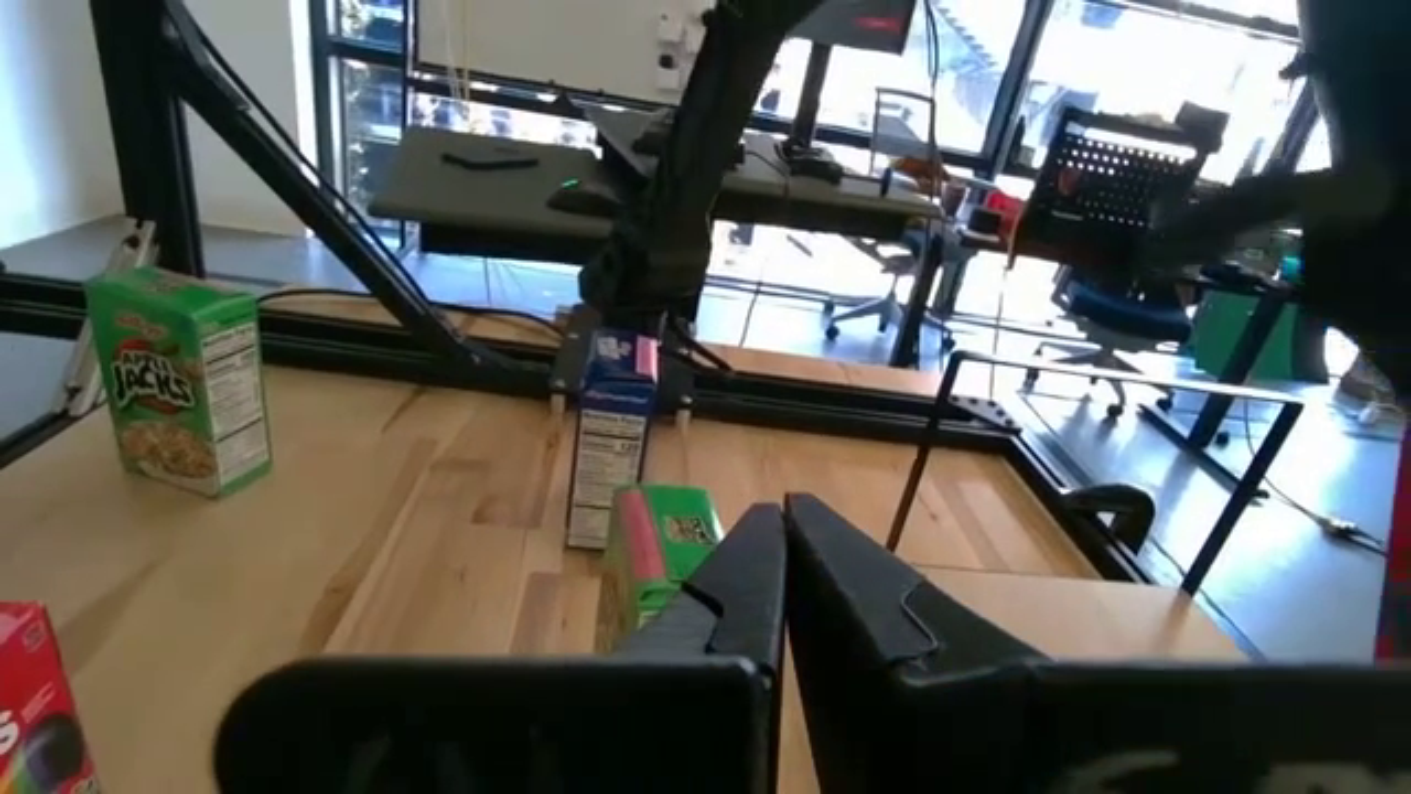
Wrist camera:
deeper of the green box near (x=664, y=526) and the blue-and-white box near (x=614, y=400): blue-and-white box
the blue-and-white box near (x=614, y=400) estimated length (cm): 13
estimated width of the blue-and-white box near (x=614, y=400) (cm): 4
